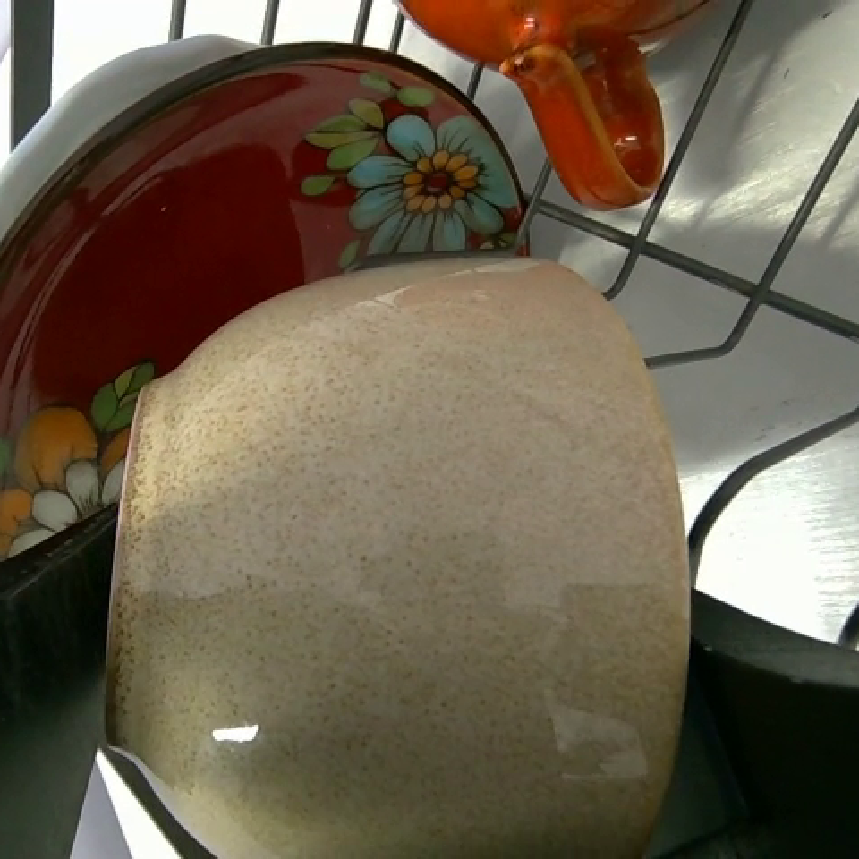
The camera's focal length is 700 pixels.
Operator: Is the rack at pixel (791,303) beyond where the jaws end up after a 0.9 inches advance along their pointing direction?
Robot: Yes
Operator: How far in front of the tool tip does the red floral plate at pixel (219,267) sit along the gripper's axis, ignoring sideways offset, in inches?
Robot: 1.8 inches
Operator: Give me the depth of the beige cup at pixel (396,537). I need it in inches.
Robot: 3.1 inches
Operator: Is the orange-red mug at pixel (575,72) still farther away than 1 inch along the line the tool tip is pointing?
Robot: Yes
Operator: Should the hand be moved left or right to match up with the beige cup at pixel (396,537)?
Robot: Right
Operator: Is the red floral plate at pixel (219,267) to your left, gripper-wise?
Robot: Yes
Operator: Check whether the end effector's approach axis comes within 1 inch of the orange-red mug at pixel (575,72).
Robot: No
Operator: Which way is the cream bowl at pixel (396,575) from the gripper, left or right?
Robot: Right
